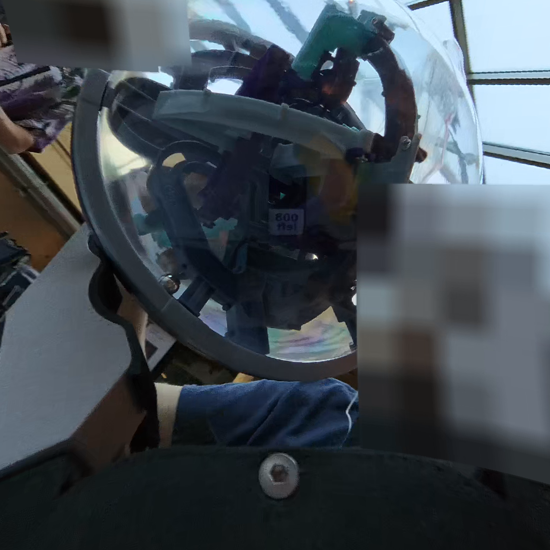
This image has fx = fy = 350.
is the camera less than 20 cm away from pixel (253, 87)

yes

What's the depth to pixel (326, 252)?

Maybe 11.3 cm.

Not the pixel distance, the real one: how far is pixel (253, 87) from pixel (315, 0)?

Just about 4.1 cm.

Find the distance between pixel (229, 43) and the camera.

It's about 10.4 cm away.

